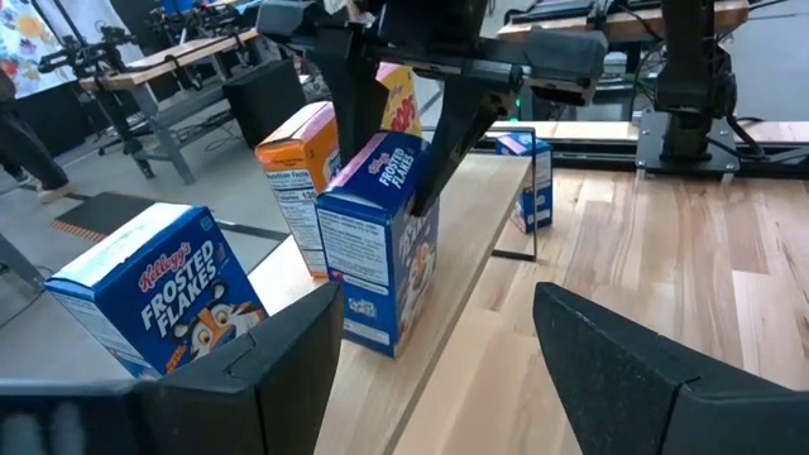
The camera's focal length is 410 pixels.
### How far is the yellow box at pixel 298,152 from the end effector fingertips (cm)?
Roughly 19.4 centimetres.

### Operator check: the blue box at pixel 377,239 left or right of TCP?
Left.

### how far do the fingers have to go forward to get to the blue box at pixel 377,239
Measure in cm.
Roughly 9.2 centimetres.

